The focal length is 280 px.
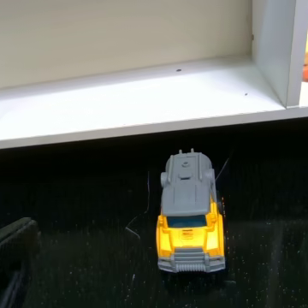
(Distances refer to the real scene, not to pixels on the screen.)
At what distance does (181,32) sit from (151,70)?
7.2 cm

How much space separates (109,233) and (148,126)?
12.3 cm

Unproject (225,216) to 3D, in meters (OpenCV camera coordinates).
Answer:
(0.076, 0.066, 0.294)

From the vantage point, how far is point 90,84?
0.439m

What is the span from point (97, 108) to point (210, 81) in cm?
15.2

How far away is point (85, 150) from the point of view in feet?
1.478

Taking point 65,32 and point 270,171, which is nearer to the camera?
point 270,171

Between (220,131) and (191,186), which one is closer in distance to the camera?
(191,186)

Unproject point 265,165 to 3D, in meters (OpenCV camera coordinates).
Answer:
(0.141, 0.015, 0.349)

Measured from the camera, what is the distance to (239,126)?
0.428 m

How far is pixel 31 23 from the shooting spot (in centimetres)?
43.5

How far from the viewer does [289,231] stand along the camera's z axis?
265 millimetres

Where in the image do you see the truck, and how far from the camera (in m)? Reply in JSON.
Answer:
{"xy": [186, 213], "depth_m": 0.224}

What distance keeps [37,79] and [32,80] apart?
0.042ft

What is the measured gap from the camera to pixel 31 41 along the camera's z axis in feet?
1.481

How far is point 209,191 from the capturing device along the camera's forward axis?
0.780ft

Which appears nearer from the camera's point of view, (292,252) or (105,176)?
(292,252)

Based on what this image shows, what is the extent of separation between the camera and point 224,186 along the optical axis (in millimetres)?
330
